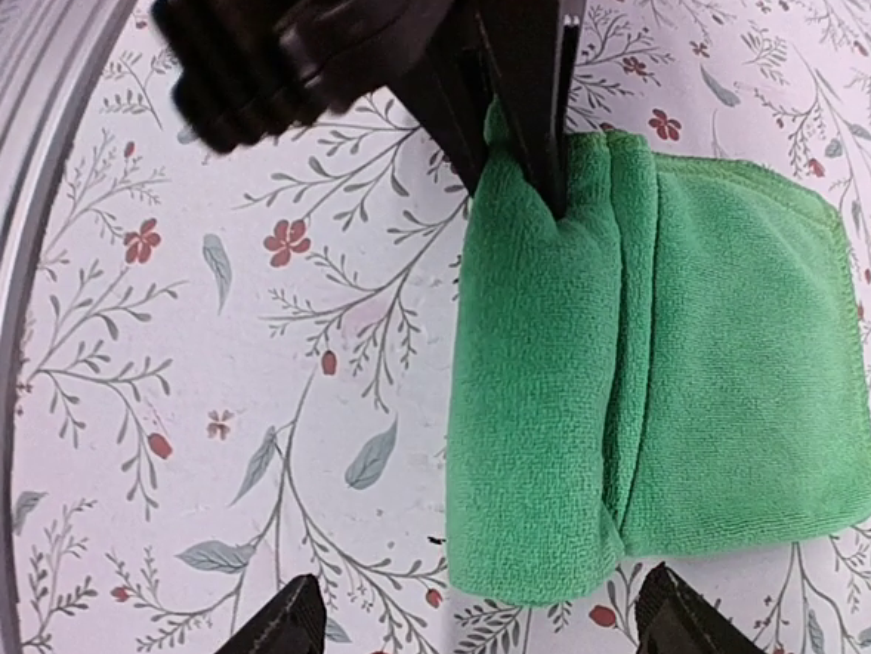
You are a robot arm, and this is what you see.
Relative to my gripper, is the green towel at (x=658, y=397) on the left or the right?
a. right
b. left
a.
